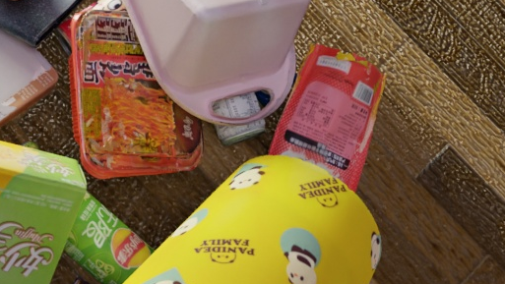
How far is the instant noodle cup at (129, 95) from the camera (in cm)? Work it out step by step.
Endpoints: (117, 1), (117, 177)
Real size ≈ 20.1 cm
Apparent size = 177 - 1 = 176 px
Focal length ≈ 900 px
Depth = focal length · real size / apparent size = 900 · 20.1 / 176 = 102.8 cm
